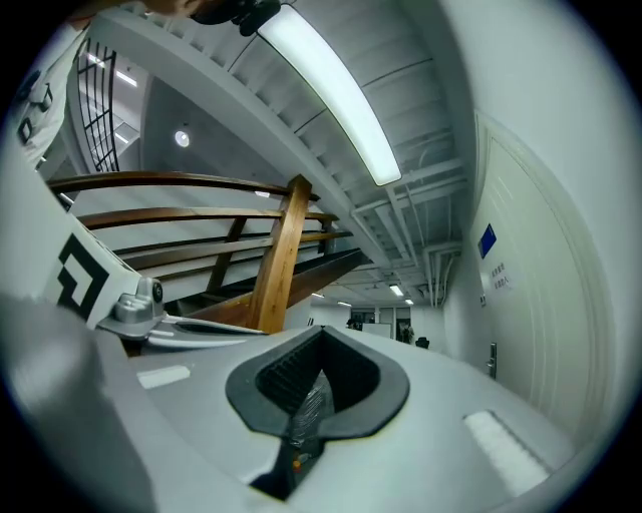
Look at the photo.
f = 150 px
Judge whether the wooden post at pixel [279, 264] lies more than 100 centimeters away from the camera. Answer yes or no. No
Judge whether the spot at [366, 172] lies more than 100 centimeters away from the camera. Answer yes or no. Yes
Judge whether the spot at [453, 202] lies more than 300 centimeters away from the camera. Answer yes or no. No
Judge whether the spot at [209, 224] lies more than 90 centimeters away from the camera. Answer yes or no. Yes
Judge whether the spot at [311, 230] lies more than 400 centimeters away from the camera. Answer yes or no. No
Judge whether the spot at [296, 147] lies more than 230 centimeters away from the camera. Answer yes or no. No
